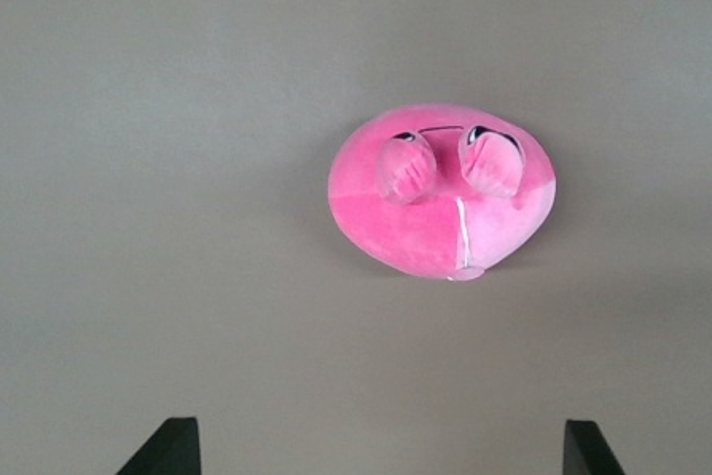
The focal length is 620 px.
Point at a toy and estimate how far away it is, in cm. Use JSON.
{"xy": [438, 188], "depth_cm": 45.9}
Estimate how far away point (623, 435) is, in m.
0.629
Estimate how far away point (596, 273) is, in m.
0.609
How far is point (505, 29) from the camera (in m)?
0.581
